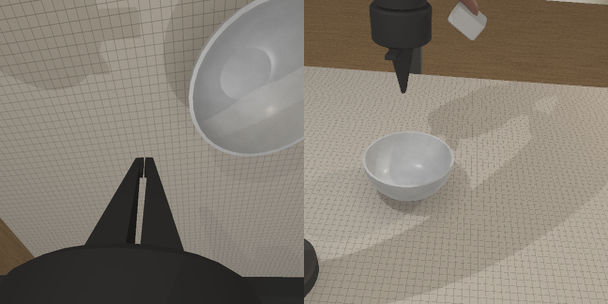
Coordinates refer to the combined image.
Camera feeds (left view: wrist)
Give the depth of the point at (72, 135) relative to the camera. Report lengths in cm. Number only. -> 22.9
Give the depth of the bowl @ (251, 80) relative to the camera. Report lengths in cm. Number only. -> 19.0
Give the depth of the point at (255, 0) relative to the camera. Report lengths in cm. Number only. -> 11.8
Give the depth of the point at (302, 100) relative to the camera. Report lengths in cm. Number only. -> 17.8
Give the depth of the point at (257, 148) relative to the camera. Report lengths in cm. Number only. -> 18.4
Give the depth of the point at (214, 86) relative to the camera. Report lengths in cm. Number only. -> 19.2
